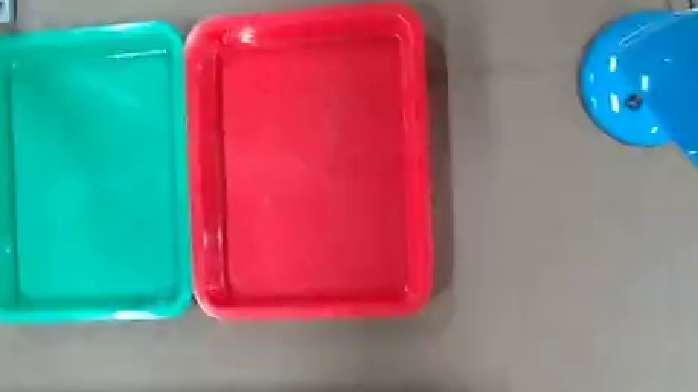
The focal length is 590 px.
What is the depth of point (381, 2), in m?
0.652
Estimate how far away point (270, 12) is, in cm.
66.7
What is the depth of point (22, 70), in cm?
70.2
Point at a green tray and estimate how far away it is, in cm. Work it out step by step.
Pixel: (78, 110)
Edge pixels: (75, 29), (87, 318)
Apparent size = sqrt((87 - 75)**2 + (318 - 29)**2) = 289 px
Real size ~ 32.7 cm
Depth = focal length * real size / apparent size = 590 * 32.7 / 289 = 66.8 cm
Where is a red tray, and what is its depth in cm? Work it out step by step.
Pixel: (308, 148)
Edge pixels: (303, 11), (315, 316)
Apparent size = sqrt((315 - 303)**2 + (316 - 11)**2) = 305 px
Real size ~ 32.7 cm
Depth = focal length * real size / apparent size = 590 * 32.7 / 305 = 63.3 cm
